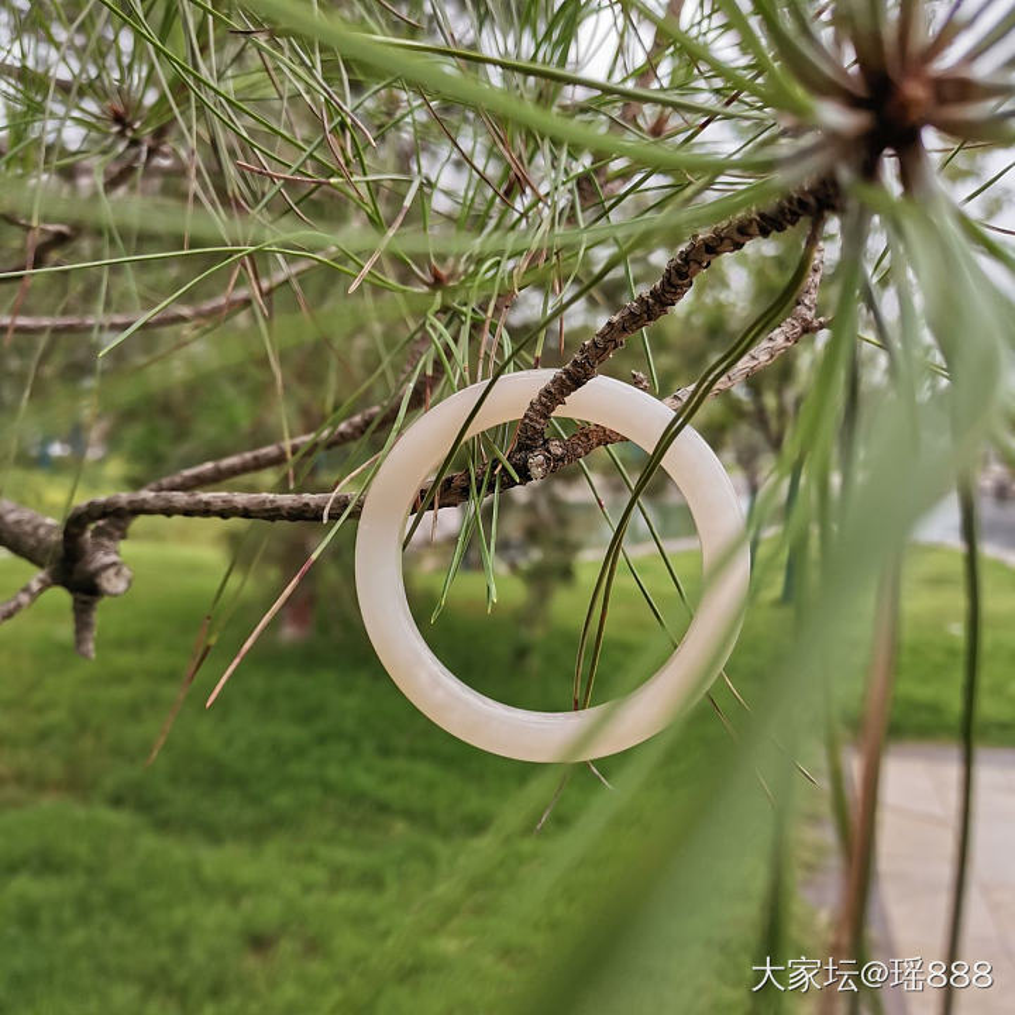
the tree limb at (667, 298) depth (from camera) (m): 0.250
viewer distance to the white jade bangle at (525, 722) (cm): 26.6
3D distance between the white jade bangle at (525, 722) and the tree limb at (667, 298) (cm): 8.4
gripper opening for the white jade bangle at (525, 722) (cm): 7.5
